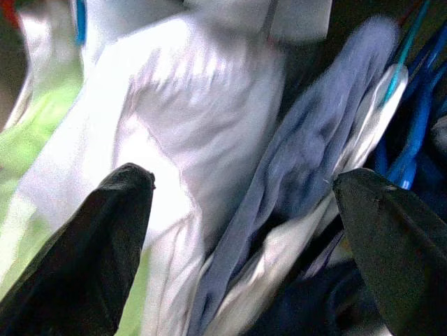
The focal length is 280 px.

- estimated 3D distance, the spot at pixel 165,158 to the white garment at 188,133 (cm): 5.7
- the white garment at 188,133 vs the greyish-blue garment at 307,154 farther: white garment
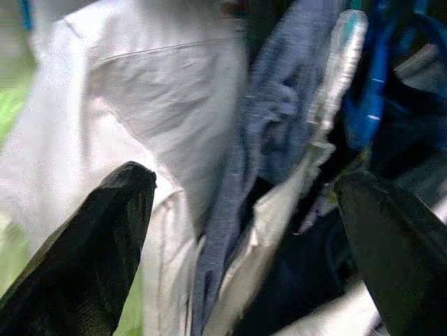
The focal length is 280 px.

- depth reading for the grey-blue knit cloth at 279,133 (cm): 21.0
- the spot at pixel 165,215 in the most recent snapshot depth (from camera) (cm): 24.5
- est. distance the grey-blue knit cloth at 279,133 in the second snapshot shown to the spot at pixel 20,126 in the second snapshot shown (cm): 18.7
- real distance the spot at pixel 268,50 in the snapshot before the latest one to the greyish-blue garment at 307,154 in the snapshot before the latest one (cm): 13.9
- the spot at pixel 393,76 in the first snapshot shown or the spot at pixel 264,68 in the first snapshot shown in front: spot at pixel 393,76 in the first snapshot shown
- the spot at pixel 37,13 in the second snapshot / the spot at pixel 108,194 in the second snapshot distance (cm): 21.0
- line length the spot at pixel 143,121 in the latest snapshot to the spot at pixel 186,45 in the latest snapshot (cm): 7.9
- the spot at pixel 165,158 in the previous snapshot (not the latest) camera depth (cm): 21.8
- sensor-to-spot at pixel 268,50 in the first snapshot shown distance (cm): 27.6
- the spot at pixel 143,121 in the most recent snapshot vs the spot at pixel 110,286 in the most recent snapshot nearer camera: spot at pixel 110,286 in the most recent snapshot
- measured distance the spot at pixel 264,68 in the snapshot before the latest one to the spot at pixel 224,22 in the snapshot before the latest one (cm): 8.1
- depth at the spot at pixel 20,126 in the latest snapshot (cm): 20.1
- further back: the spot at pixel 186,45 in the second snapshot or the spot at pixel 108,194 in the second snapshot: spot at pixel 186,45 in the second snapshot
